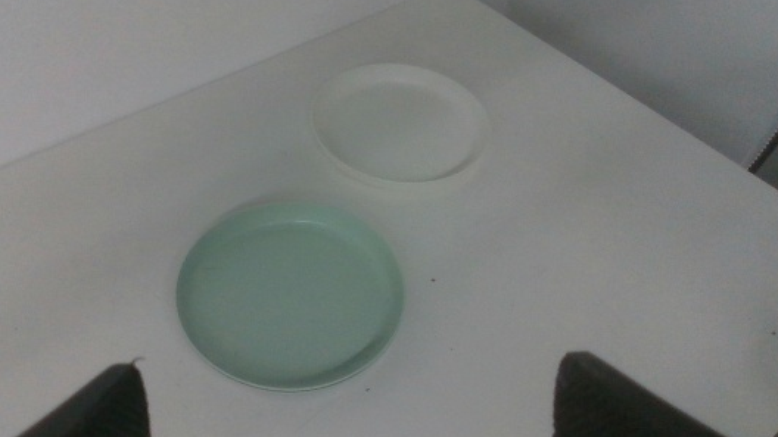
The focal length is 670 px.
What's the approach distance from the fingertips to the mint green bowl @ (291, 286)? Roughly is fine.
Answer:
41cm
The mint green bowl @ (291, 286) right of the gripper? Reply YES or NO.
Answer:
NO
